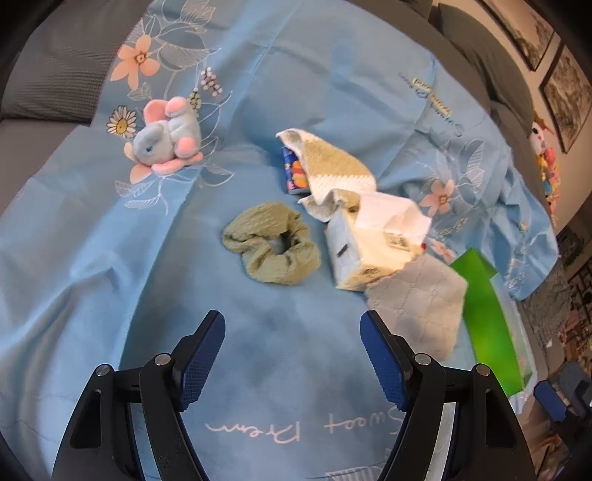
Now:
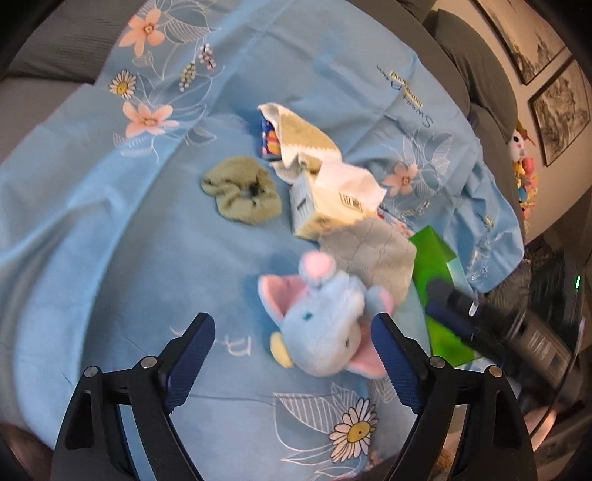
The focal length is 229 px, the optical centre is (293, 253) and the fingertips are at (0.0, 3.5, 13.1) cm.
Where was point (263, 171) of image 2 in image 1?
[294, 215]
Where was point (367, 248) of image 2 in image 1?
[418, 293]
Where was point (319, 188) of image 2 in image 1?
[361, 230]
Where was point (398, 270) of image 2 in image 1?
[449, 310]
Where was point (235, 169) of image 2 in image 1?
[261, 219]
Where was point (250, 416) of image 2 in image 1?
out of view
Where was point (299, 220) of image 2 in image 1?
[342, 270]
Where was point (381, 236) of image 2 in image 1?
[432, 277]
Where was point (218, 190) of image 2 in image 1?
[244, 246]
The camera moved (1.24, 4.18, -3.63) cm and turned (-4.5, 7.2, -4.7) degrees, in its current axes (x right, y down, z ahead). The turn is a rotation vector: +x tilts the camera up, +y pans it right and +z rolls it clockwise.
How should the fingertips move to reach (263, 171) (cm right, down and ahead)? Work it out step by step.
Same point in image 1: (294, 215)
Lens distortion: too large to triangulate
Estimated depth ≈ 26.6 cm
Right of the camera ≈ -3.6 cm
Down from the camera ≈ -10.0 cm
Offset = (right, down, depth) - fingertips = (-3.6, -10.0, 26.6) - (0.0, 3.5, 13.1) = (-3.6, -13.5, 13.5) cm
Is that point where the fingertips would close? no
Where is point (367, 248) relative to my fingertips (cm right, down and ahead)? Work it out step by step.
Same point in image 1: (418, 293)
Lens distortion: too large to triangulate
Estimated depth ≈ 28.0 cm
Right of the camera ≈ 9.5 cm
Down from the camera ≈ -0.6 cm
Offset = (right, down, depth) - fingertips = (9.5, -0.6, 28.0) - (0.0, 3.5, 13.1) = (9.5, -4.1, 14.9) cm
Is that point where the fingertips would close? no
